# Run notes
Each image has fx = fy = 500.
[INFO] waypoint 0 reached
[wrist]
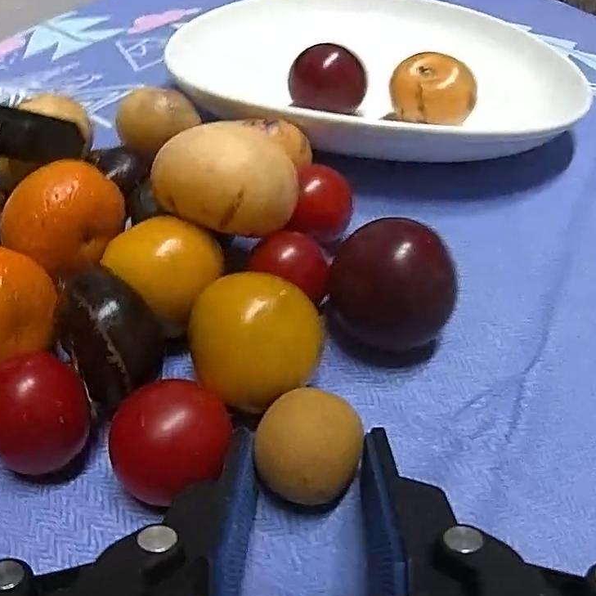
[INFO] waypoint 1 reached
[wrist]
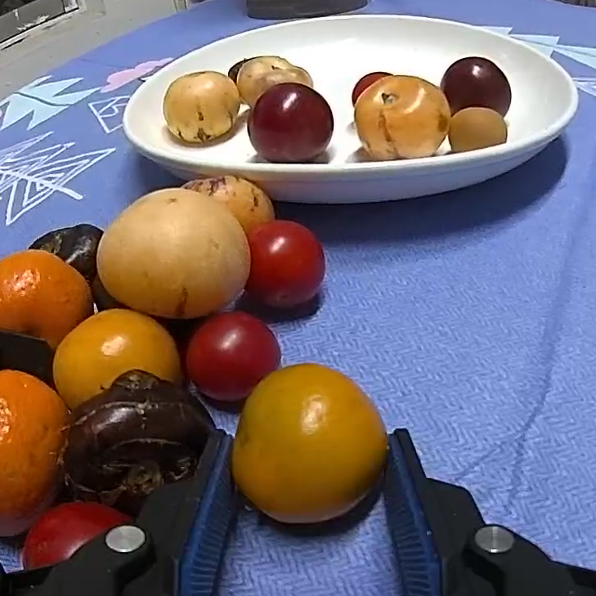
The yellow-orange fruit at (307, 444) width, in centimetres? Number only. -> 3.5
